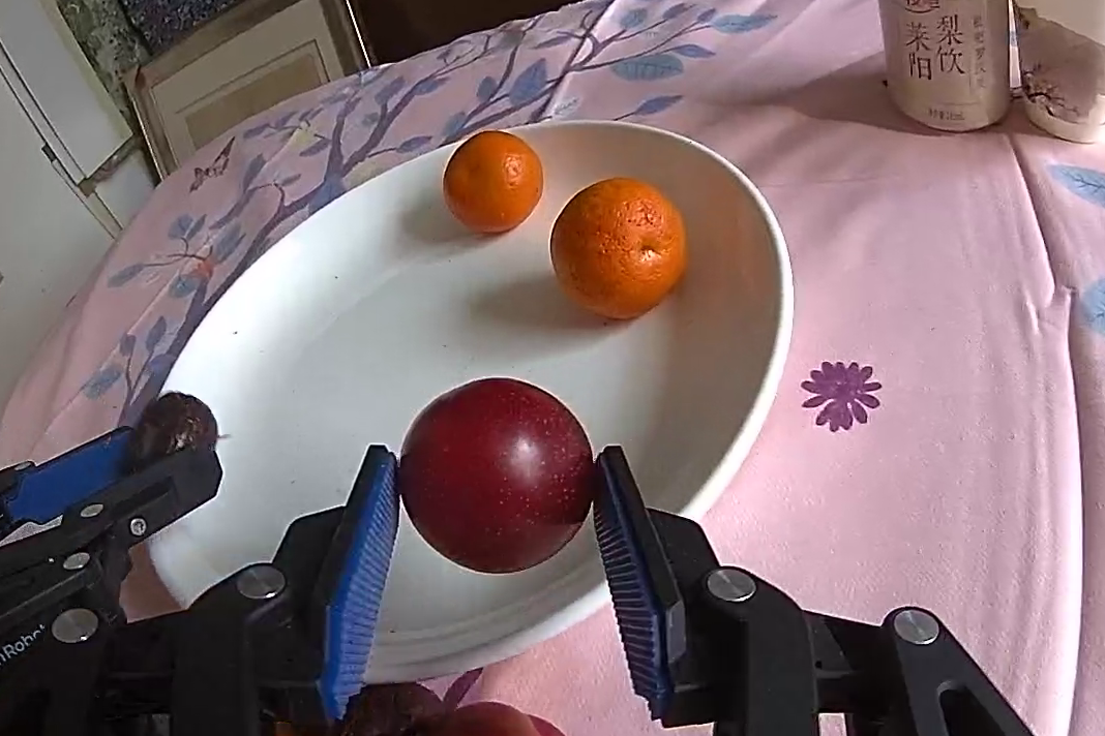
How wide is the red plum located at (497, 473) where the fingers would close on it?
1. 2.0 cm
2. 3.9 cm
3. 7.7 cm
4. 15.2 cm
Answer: 2.
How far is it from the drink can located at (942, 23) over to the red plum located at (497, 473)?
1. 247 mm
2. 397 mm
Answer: 1.
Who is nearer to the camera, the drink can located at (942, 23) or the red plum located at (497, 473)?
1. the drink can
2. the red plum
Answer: 2.
